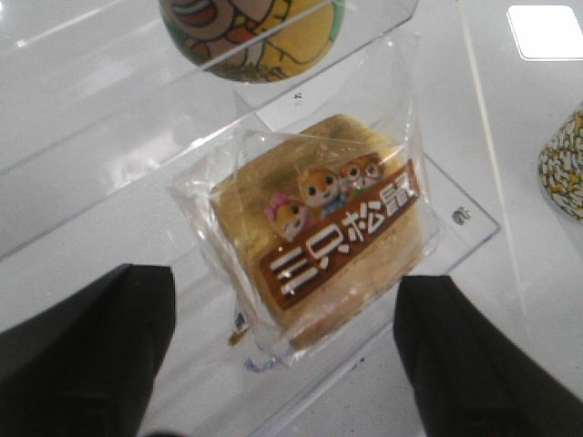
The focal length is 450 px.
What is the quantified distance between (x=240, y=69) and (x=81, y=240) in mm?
241

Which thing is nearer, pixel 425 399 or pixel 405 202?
pixel 425 399

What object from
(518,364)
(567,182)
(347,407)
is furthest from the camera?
(567,182)

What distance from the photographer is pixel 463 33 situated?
0.442m

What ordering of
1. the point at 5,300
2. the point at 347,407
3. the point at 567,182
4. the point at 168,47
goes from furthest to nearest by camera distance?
1. the point at 168,47
2. the point at 567,182
3. the point at 5,300
4. the point at 347,407

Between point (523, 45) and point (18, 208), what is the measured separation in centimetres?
46.7

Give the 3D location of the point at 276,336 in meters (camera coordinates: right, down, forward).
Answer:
(-0.006, 0.051, 0.165)

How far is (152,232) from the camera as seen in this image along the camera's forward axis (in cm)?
33.7

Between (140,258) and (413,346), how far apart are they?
269 mm

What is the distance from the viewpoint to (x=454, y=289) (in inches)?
4.03

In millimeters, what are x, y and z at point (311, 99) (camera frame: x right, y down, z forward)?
(18, -88, 400)

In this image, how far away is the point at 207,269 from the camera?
32.5cm

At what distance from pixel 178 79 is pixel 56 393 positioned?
0.368 meters

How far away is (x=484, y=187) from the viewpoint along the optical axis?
364 mm

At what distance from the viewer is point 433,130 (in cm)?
38.8

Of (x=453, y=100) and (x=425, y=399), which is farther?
(x=453, y=100)

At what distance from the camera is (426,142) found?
0.382 m

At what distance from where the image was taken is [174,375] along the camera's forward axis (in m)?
0.291

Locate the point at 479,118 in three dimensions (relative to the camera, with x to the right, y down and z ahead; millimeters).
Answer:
(165, -70, 395)

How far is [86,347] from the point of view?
0.082 meters

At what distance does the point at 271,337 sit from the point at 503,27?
16.41 inches

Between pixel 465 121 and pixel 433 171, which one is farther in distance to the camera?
pixel 465 121

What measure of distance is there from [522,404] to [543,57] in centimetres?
44.4
